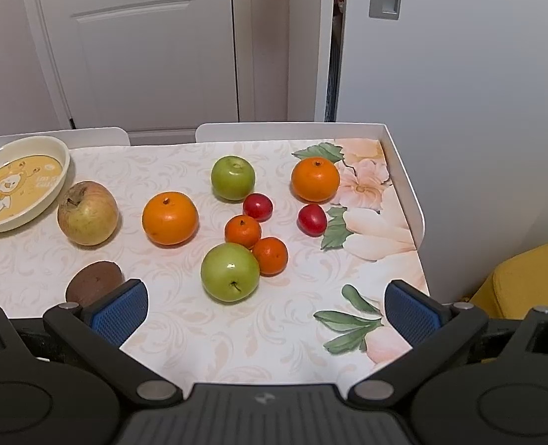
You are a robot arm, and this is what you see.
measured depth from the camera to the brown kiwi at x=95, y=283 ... 32 cm
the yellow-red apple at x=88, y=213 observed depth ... 36 cm
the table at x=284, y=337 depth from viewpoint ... 33 cm
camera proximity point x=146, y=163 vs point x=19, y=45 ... point x=146, y=163
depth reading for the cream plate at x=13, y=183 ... 46 cm
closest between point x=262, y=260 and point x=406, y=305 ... point x=406, y=305
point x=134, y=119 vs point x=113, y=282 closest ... point x=113, y=282
